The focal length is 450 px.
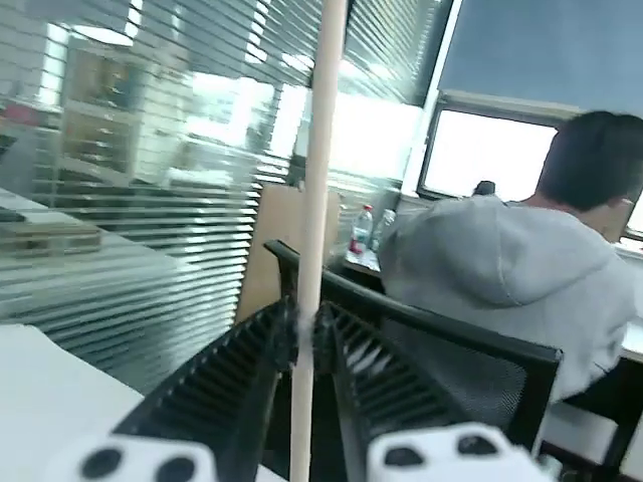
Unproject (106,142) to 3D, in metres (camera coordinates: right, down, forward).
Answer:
(-0.372, -0.166, 0.758)

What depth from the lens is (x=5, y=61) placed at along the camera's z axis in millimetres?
604

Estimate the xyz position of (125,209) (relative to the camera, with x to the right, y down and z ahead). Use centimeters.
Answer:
(-37.3, -5.8, 82.6)

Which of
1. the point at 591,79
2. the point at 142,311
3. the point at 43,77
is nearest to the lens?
the point at 43,77

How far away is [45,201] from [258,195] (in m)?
0.484

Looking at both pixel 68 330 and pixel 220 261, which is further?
pixel 220 261

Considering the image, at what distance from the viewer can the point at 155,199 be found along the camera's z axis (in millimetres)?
871

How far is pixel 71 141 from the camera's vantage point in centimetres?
70.7

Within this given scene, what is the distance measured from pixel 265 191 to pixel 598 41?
1457 mm

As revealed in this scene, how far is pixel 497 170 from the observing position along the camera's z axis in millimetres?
2055

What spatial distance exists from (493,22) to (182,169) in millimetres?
1509

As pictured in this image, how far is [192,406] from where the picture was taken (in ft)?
0.290

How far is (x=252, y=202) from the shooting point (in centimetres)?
109.7

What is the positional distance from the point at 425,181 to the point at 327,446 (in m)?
1.633

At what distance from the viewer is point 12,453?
0.411m

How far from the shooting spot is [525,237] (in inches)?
28.31

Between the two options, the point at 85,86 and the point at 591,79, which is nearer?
the point at 85,86

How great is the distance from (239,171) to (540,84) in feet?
4.492

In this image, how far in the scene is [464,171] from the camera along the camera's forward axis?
2.107 meters

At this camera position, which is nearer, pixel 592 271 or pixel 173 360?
pixel 592 271

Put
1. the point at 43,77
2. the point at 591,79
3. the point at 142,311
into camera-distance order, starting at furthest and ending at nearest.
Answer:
the point at 591,79 > the point at 142,311 > the point at 43,77

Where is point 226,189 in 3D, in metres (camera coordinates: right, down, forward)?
(-0.235, -0.118, 1.023)

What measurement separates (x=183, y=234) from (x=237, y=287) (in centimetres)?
22.2
